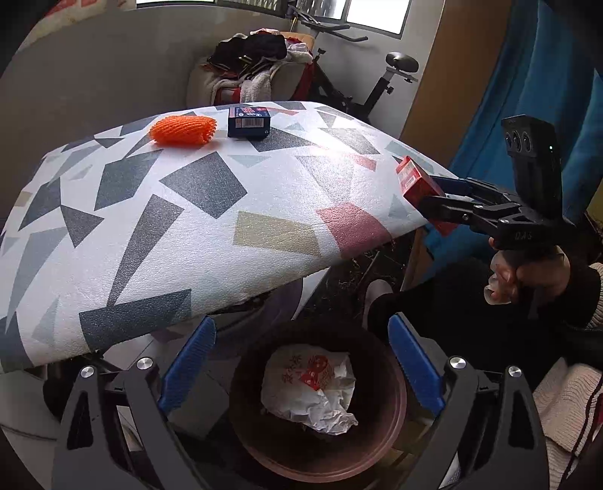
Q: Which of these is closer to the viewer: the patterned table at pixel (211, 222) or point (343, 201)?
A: patterned table at pixel (211, 222)
